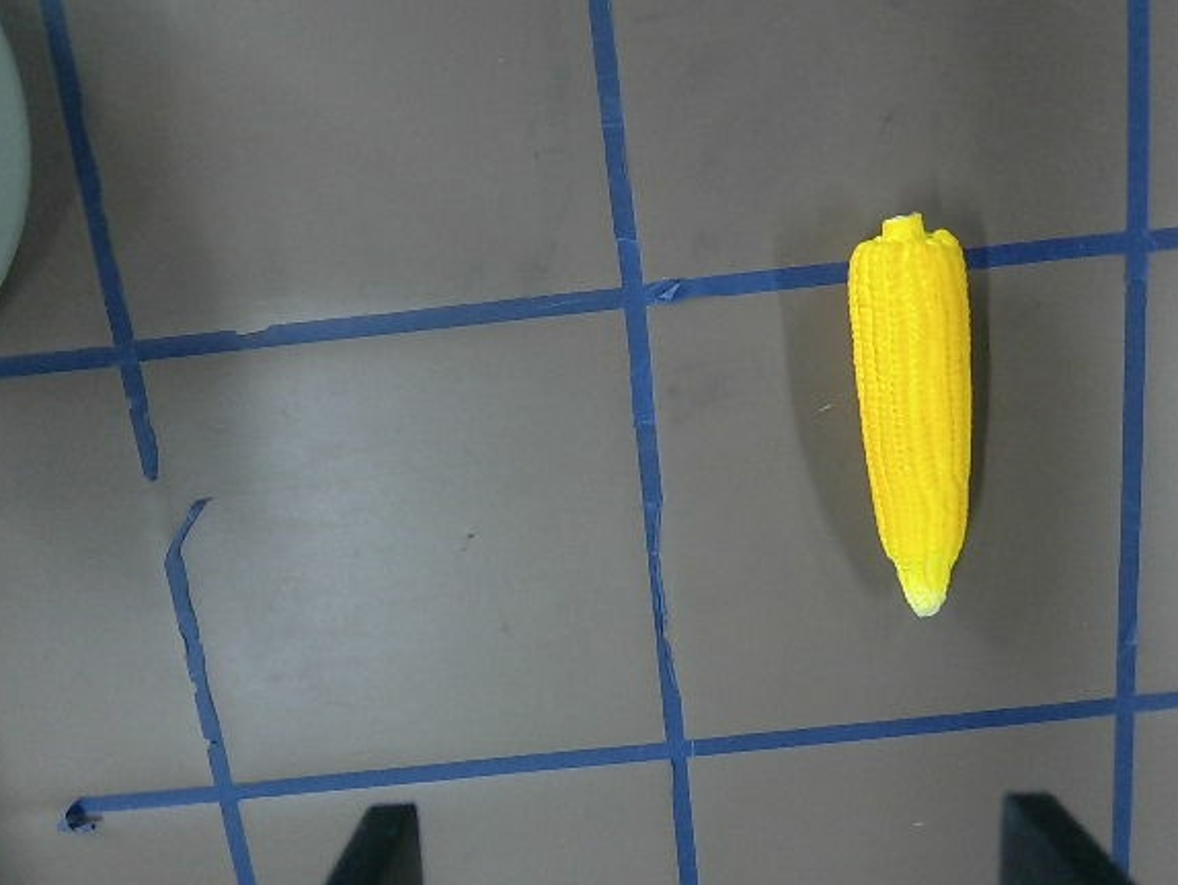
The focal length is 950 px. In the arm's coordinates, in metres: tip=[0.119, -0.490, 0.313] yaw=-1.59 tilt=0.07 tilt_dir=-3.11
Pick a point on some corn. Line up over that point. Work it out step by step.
Corn: at (910, 315)
Where the gripper would land: (660, 482)
Error right in the picture ≈ 0.107 m
Error up in the picture ≈ 0.079 m
Picture right, in the arm's axes = (cos(yaw), sin(yaw)) = (cos(-1.59), sin(-1.59)) = (-0.019, -1.000)
Picture up, in the arm's axes = (-sin(yaw), cos(yaw)) = (1.000, -0.019)
Move = error right * picture right + error up * picture up = 0.107 * (-0.019, -1.000) + 0.079 * (1.000, -0.019) = (0.077, -0.109) m
Goal = tip + move = (0.119, -0.490) + (0.077, -0.109) = (0.196, -0.599) m
Length of the move = sqrt(0.077^2 + (-0.109)^2) = 0.133 m
Lined up before moving (within 0.02 m)? 0.133 >= 0.02, so no
